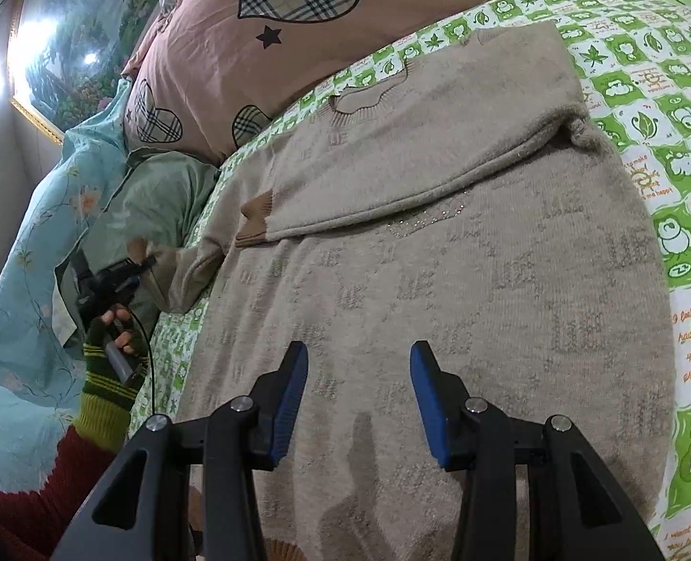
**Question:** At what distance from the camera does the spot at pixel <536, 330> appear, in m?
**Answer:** 0.110m

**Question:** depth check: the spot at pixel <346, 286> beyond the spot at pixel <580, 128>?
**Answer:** yes

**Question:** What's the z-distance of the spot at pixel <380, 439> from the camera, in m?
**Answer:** 0.140m

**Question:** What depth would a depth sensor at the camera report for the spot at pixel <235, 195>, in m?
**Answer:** 0.431m

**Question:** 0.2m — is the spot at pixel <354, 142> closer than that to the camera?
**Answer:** no

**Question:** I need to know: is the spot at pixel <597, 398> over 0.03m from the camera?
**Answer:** yes

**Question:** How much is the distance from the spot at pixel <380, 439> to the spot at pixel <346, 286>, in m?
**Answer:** 0.122m

